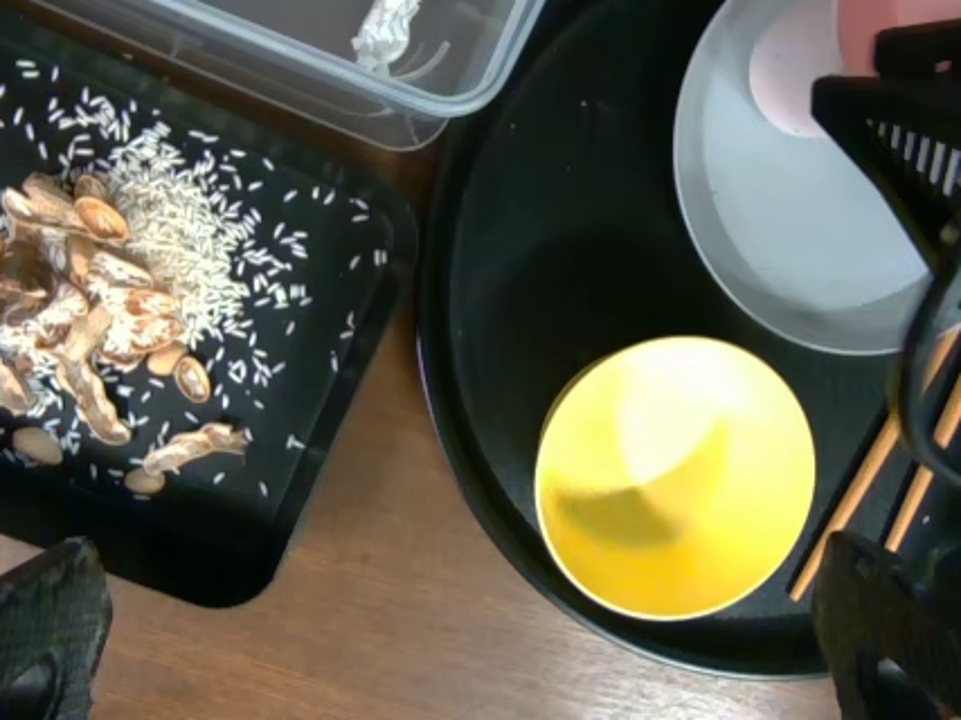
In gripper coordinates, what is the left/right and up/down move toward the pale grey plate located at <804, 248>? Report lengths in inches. right by 6.2 inches; down by 2.0 inches
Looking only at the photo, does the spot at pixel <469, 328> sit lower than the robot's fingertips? no
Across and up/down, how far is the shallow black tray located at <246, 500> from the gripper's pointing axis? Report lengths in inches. left by 3.9 inches; down by 5.7 inches
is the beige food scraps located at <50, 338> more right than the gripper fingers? no
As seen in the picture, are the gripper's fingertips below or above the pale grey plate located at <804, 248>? below
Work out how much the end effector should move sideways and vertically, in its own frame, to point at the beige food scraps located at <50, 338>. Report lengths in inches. left by 6.9 inches; down by 2.7 inches
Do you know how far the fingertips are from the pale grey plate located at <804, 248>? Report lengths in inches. 11.9 inches
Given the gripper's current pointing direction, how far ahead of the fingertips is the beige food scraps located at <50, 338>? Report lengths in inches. 7.8 inches
